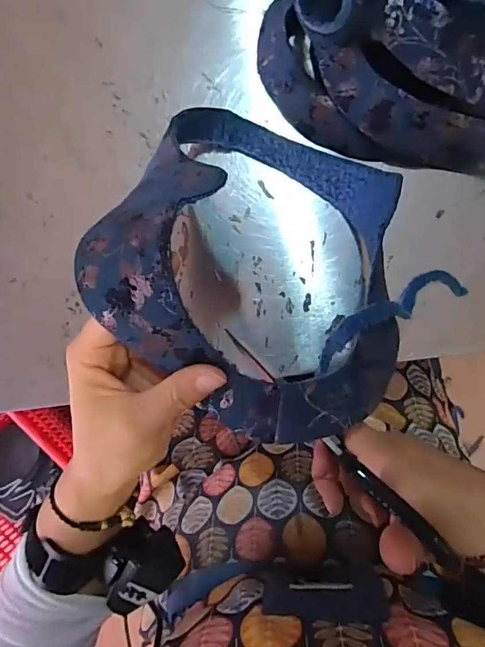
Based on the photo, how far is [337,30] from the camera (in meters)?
0.275

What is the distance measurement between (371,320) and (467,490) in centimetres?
11.7

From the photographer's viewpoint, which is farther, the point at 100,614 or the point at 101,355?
the point at 100,614

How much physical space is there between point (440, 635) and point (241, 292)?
25.0 cm

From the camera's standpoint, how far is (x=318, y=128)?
0.335 metres

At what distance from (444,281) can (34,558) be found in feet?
1.110

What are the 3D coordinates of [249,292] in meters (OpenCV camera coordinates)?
(0.005, -0.024, 0.354)

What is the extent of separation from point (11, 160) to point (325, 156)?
25.0cm

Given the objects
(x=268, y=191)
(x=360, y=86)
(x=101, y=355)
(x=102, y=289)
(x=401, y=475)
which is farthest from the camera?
(x=268, y=191)

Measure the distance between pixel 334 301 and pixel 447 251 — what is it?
9.3cm

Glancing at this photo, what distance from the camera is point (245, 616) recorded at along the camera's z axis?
27.1 centimetres

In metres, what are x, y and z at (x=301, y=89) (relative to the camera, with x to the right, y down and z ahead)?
(0.043, -0.169, 0.327)

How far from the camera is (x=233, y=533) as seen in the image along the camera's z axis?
0.394m

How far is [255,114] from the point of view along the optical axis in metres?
0.346

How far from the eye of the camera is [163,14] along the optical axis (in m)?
0.360

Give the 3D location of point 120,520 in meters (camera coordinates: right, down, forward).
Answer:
(-0.077, 0.125, 0.287)

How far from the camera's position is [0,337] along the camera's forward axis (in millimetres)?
376

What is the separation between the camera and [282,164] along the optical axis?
34.1cm

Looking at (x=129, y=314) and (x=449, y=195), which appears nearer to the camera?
(x=129, y=314)

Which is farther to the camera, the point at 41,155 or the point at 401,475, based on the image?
the point at 41,155

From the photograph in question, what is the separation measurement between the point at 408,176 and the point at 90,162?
25.0cm

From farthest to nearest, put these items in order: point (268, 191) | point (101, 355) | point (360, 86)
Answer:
point (268, 191)
point (360, 86)
point (101, 355)

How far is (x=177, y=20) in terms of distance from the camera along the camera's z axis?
35.8cm
